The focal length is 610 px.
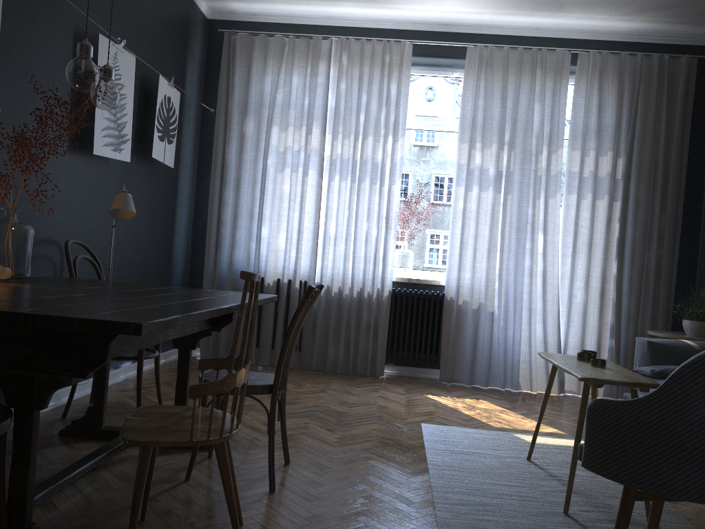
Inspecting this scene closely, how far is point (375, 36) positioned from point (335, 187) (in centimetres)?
136

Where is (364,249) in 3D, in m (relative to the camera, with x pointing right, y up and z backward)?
(0.10, 0.21, -5.08)

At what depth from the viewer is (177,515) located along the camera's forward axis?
208 centimetres

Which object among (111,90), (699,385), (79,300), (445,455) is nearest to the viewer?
(699,385)

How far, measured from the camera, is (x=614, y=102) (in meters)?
4.93

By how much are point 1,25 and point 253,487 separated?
2273 millimetres

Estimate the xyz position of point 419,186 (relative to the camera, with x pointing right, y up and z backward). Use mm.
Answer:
(541, 709, -4924)

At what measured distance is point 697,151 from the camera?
5045mm

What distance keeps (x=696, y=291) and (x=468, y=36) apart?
2.85 meters

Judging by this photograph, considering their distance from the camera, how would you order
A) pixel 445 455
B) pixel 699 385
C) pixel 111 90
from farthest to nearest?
pixel 445 455 > pixel 111 90 > pixel 699 385

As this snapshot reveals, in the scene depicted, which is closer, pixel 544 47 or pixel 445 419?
pixel 445 419

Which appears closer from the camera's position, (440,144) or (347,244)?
(347,244)

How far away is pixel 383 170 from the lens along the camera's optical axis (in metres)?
5.00

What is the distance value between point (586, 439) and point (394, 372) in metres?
3.45

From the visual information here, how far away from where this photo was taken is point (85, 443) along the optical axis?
9.04ft

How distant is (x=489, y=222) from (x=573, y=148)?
897 millimetres

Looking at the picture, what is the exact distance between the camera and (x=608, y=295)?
16.0 ft

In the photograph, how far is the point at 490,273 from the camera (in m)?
4.95

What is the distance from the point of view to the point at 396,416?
3745mm

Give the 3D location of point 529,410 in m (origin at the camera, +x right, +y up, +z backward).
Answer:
(1.22, -0.94, -4.22)

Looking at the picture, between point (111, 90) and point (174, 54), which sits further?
point (174, 54)

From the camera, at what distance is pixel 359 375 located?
5.04 m

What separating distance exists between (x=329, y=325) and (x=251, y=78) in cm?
218
